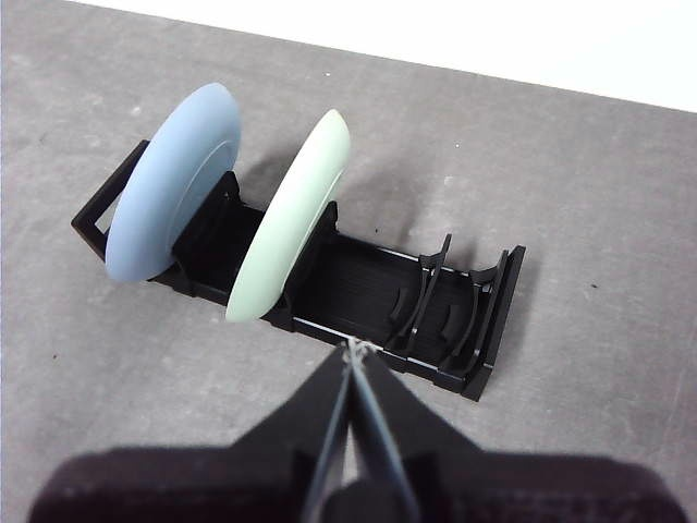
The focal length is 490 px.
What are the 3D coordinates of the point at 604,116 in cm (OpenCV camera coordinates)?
(30.2, -17.6, 60.2)

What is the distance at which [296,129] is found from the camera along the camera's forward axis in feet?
2.05

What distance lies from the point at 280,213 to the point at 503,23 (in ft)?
1.41

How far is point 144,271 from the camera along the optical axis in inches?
16.82

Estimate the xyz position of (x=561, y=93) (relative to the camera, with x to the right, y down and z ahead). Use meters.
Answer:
(0.260, -0.212, 0.628)

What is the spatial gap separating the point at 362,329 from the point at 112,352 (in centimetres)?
24.1

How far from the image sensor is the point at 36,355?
1.558 ft

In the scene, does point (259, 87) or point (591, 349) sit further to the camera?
point (259, 87)

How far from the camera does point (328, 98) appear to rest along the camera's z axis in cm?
65.0

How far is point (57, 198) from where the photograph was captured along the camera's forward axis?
1.906ft

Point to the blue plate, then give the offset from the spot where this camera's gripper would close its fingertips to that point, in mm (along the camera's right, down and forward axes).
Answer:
(175,180), offset (-138, -87, 240)

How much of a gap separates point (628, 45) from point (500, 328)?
39.6 centimetres

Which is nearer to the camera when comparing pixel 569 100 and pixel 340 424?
pixel 340 424

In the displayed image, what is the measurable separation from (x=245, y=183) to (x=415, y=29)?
0.985ft

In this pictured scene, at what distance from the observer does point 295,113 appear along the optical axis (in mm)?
638

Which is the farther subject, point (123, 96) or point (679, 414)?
point (123, 96)

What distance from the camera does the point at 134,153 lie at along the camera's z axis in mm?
511

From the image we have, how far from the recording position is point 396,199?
555mm
